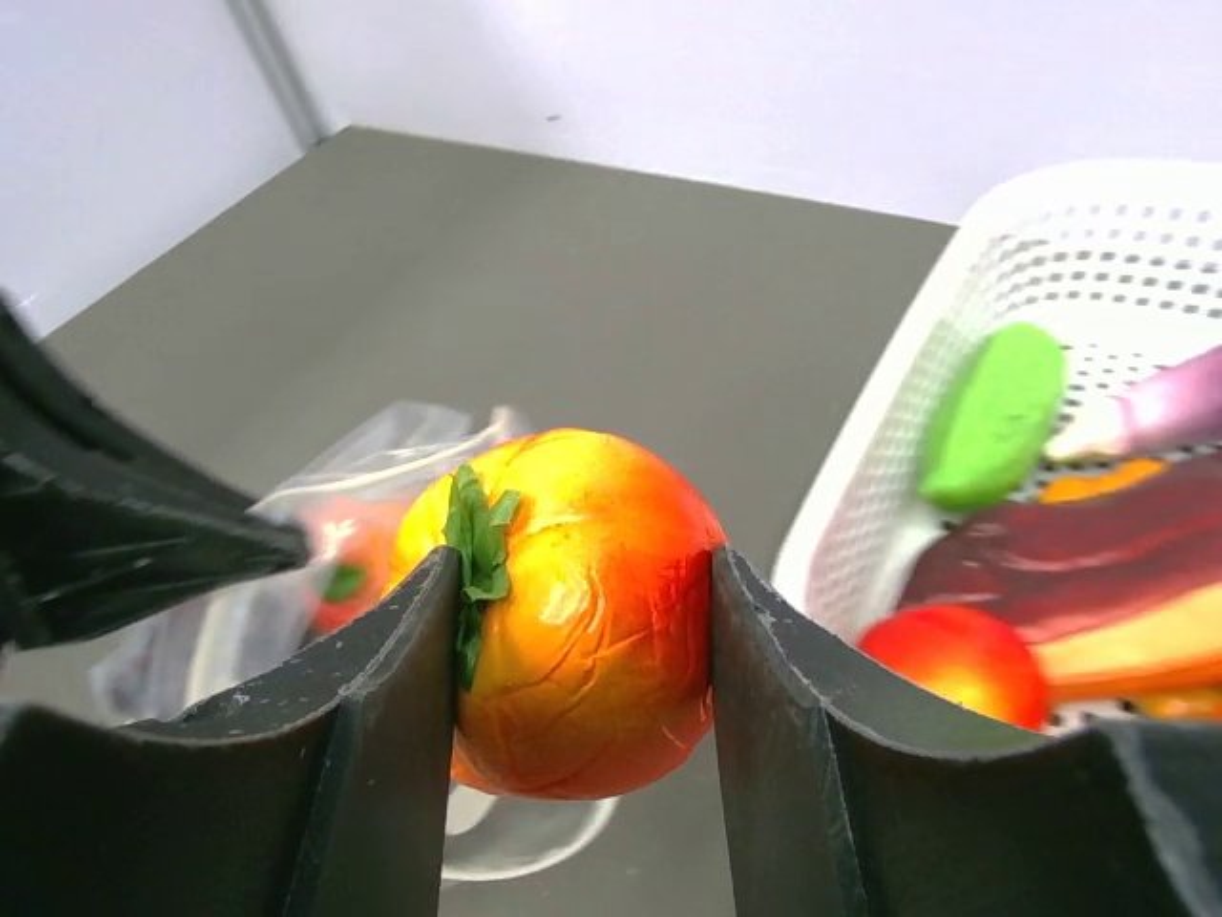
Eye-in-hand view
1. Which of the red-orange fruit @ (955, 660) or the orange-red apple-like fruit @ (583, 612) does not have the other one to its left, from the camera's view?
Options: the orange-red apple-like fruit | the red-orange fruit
the orange-red apple-like fruit
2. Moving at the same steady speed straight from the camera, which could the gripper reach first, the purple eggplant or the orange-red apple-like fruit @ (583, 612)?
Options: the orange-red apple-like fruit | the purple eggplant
the orange-red apple-like fruit
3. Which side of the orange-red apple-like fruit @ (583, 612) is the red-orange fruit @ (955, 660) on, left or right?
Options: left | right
right
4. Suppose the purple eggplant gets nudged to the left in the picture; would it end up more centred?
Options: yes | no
yes
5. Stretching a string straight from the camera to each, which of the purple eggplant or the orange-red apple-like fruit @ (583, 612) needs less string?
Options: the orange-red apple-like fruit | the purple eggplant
the orange-red apple-like fruit
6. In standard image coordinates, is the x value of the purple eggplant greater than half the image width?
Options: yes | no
yes
